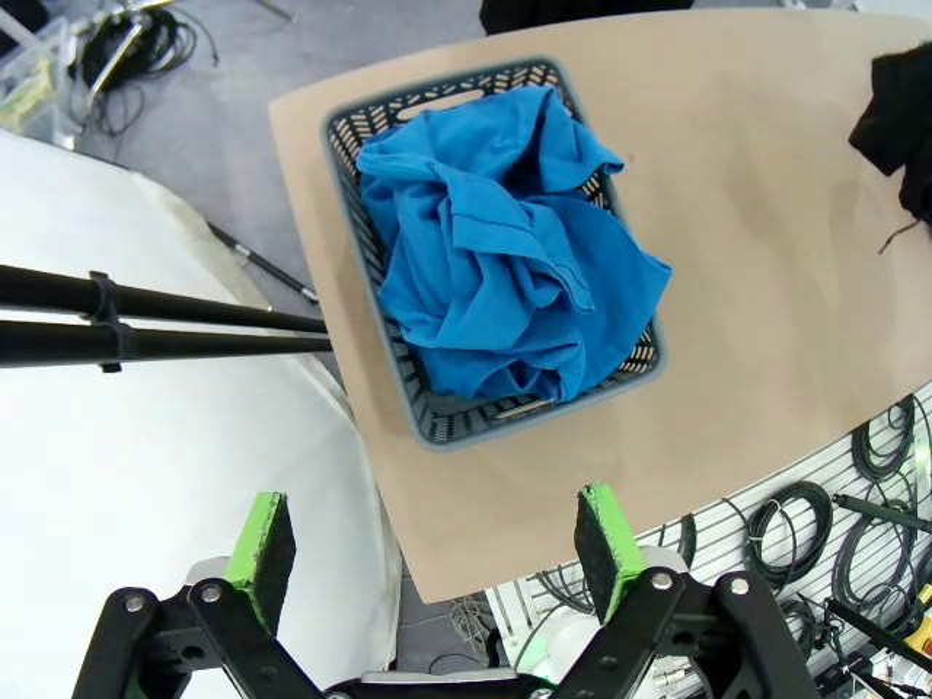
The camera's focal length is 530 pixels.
> In this image, is the blue cloth narrower than 30 cm?
Options: Yes | No
Yes
